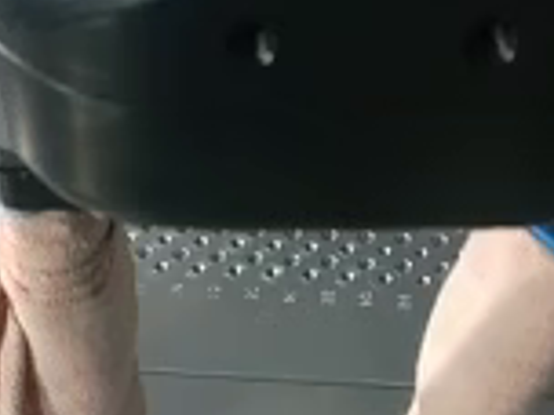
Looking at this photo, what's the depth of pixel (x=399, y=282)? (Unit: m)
approximately 0.588 metres
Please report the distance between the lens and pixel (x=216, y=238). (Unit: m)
approximately 0.605 metres
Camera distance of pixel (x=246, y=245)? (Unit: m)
approximately 0.603 metres
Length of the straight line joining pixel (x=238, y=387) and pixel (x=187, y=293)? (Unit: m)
approximately 0.067 metres
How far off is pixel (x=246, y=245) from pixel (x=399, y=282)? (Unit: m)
approximately 0.085 metres
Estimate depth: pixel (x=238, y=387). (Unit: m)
approximately 0.535 metres
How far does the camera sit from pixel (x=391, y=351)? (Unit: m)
approximately 0.555 metres
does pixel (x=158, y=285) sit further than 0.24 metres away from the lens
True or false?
true
